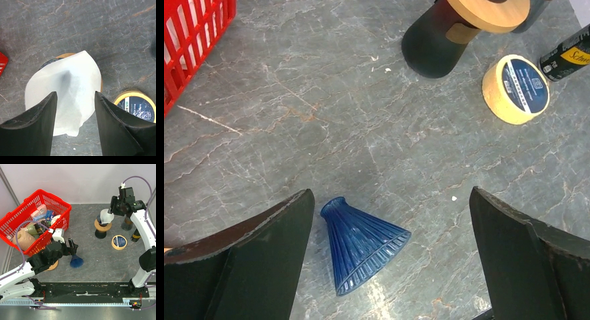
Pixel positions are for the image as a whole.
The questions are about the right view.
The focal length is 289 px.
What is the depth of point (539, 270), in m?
0.079
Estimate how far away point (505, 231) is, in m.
0.102
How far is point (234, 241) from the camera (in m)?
0.080
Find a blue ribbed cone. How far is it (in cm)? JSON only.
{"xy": [362, 243], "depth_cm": 27.4}
